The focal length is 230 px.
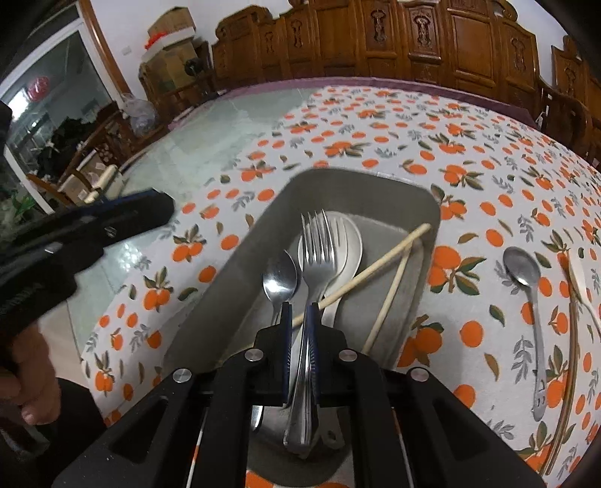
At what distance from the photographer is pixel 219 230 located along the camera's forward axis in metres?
0.26

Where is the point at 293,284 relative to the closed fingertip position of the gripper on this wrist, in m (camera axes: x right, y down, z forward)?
(-0.006, -0.012, 0.051)

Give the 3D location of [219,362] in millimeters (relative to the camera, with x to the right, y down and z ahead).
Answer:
(-64, 88, 165)

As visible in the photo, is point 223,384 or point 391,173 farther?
point 391,173

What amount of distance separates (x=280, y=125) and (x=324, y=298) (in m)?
0.37

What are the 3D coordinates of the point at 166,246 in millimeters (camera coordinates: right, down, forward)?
(-175, -9, 269)

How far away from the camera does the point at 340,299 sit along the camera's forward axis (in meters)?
0.16

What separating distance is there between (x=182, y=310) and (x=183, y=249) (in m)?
0.08

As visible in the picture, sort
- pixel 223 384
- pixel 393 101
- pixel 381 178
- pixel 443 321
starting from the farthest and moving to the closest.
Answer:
pixel 393 101 > pixel 381 178 > pixel 443 321 > pixel 223 384

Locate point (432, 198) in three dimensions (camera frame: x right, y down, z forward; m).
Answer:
(0.095, -0.040, 0.143)

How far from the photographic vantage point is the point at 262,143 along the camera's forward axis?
36.6 centimetres

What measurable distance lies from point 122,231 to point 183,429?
3.46 inches

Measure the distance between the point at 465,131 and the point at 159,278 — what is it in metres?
0.51

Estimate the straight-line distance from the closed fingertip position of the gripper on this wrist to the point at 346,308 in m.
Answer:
0.05

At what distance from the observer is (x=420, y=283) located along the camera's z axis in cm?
15.6

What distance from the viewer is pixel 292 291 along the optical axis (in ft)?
0.59

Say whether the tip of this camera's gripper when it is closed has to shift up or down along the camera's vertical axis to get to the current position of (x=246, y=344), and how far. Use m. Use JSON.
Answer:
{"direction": "down", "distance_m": 0.036}

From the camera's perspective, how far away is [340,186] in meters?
0.20

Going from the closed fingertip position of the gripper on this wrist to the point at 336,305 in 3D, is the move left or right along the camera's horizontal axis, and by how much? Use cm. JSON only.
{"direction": "right", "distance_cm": 2.6}

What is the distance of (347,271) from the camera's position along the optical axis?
0.554 ft

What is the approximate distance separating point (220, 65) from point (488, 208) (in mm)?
1967

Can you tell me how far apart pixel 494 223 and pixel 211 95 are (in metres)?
1.91

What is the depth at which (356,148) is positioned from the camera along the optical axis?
29.2cm

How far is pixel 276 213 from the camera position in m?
0.18

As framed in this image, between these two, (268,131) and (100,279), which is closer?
(100,279)

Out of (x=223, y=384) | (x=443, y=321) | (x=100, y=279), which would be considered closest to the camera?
(x=223, y=384)

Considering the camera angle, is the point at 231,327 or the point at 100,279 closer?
the point at 231,327
